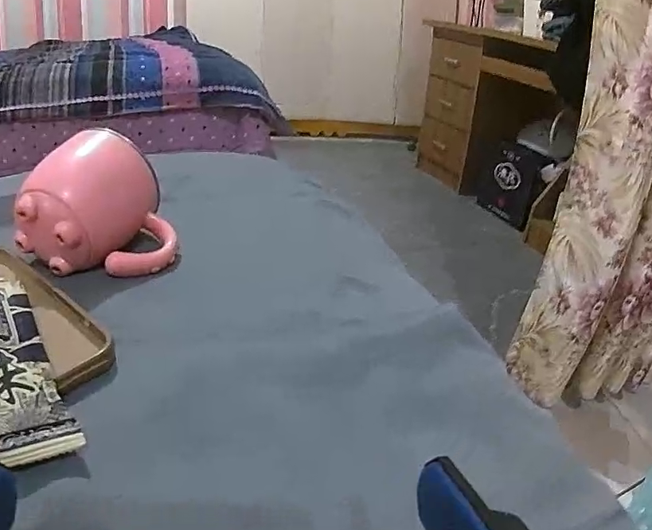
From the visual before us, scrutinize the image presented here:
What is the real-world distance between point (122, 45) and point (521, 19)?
1719 mm

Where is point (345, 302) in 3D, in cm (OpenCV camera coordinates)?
(1.0, 2.0, 26.6)

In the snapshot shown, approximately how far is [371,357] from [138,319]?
0.383ft

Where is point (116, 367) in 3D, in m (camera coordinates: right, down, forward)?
(-0.092, 0.045, 0.200)

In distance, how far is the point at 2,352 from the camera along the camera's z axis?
163 mm

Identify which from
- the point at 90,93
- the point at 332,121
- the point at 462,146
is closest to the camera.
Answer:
the point at 90,93

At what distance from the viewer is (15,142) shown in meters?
0.946

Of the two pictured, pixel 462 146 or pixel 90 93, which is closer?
pixel 90 93

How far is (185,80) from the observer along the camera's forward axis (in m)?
1.063

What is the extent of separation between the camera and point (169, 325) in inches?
9.12

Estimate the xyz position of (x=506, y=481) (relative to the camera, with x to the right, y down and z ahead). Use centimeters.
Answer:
(7.7, 8.3, 17.5)

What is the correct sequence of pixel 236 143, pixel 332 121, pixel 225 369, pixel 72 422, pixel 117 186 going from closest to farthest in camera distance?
pixel 72 422, pixel 225 369, pixel 117 186, pixel 236 143, pixel 332 121

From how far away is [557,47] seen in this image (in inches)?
53.85

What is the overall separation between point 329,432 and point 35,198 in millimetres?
199

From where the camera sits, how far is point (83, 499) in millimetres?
138

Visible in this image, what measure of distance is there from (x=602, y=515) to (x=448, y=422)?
0.273ft

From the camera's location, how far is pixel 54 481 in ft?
0.463

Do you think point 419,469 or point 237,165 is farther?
point 237,165

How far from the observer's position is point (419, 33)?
262.0cm

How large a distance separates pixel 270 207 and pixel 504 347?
93.9 centimetres

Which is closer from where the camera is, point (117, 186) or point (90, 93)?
point (117, 186)

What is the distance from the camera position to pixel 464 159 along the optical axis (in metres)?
2.047

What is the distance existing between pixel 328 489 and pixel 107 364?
0.110 metres
